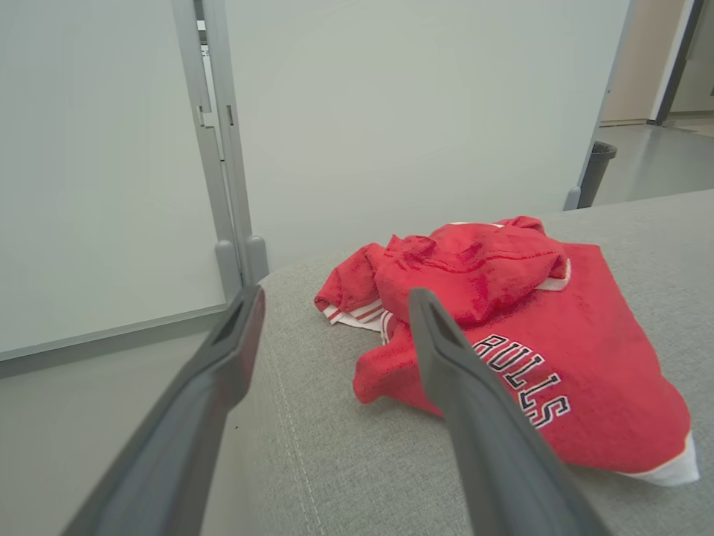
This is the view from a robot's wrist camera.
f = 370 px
**Question:** How long would a straight line from point (338, 345) to point (162, 182) be, in centimeters? Return JSON.
**Answer:** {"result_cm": 53.0}

**Question:** i need the depth for point (338, 345)
(Unit: centimeters) Return JSON.
**Answer:** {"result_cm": 32.2}

**Question:** What's the length of the vector from point (465, 385) to point (0, 211), in centimeters? Return JSON.
**Answer:** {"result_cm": 79.9}

